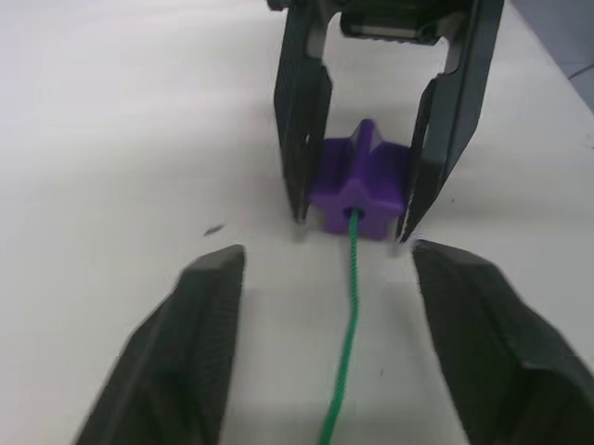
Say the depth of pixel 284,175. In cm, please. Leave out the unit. 12.0
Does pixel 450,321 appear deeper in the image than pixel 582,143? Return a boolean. false
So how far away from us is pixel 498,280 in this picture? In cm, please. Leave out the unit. 6.9
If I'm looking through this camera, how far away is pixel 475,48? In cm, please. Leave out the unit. 10.0
